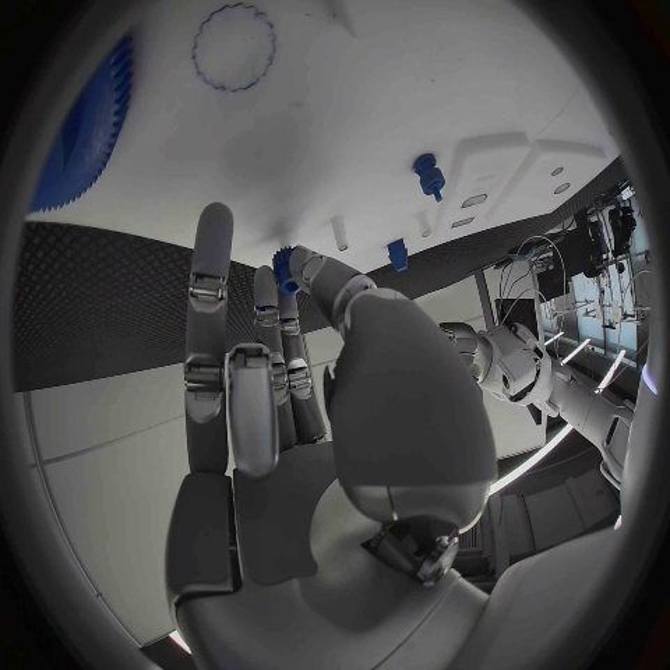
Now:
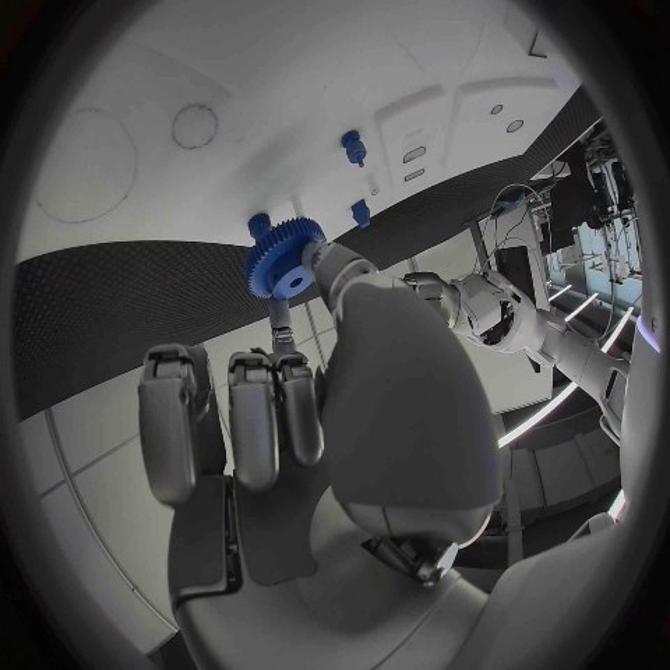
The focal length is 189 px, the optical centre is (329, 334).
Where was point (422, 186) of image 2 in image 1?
[461, 233]
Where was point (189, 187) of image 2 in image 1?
[201, 162]
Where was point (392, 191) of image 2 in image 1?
[435, 235]
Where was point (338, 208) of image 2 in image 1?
[374, 243]
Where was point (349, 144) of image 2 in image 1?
[427, 170]
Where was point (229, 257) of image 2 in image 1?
[238, 278]
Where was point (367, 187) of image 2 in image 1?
[417, 227]
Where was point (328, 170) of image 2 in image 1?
[386, 196]
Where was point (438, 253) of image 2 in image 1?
[441, 297]
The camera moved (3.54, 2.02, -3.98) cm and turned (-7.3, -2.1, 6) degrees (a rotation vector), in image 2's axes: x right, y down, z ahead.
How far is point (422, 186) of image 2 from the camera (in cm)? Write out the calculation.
In image 1: (461, 233)
Lens distortion: too large to triangulate
Depth by eye ≈ 21.6 cm
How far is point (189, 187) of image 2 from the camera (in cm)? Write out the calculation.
In image 1: (201, 162)
Lens distortion: too large to triangulate
Depth by eye ≈ 8.7 cm
